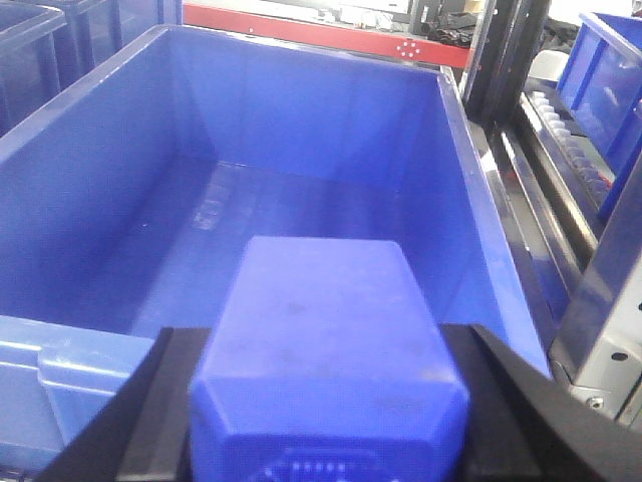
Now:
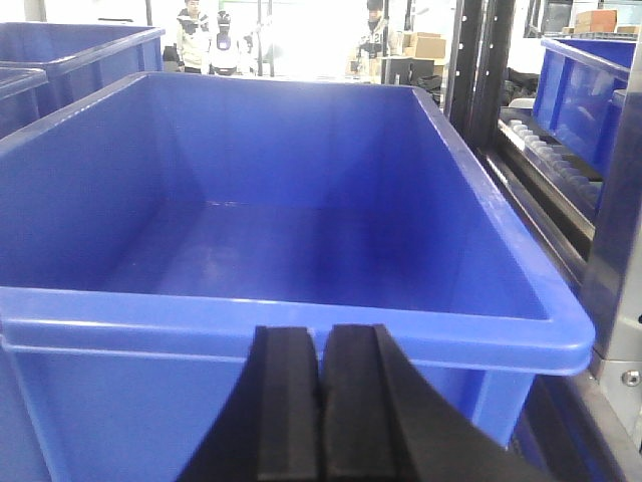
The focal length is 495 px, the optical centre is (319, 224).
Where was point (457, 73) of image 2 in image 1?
[487, 41]
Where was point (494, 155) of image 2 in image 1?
[509, 130]
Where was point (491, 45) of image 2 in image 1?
[526, 14]
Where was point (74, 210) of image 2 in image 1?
[92, 182]
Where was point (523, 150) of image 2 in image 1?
[539, 132]
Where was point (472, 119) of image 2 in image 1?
[494, 93]
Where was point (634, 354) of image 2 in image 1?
[601, 382]
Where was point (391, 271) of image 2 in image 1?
hidden
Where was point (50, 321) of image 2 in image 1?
[82, 366]
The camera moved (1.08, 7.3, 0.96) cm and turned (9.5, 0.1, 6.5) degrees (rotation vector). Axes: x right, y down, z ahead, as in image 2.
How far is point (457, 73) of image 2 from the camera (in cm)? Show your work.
Same point in image 1: (487, 41)
Lens distortion: small
Corrected for the turn = (487, 41) rotated by (-9.5, -0.1, -6.5) degrees = (462, 113)
Shift in y = 113 - 73 = 40 px
Pixels from centre = 113 - 224 = -111 px
Depth = (focal length * move down - pixels from centre * move ahead) / shift = (495 * 7.3 - (-111) * 0.96) / 40 = (3613.5 - (-106.56)) / 40 = 3720.06 / 40 = 93.0 cm
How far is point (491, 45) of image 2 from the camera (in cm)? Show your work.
Same point in image 1: (526, 14)
Lens distortion: small
Corrected for the turn = (526, 14) rotated by (-9.5, -0.1, -6.5) degrees = (494, 85)
Shift in y = 85 - 45 = 40 px
Pixels from centre = 85 - 224 = -139 px
Depth = (focal length * move down - pixels from centre * move ahead) / shift = (495 * 7.3 - (-139) * 0.96) / 40 = (3613.5 - (-133.44)) / 40 = 3746.94 / 40 = 93.7 cm
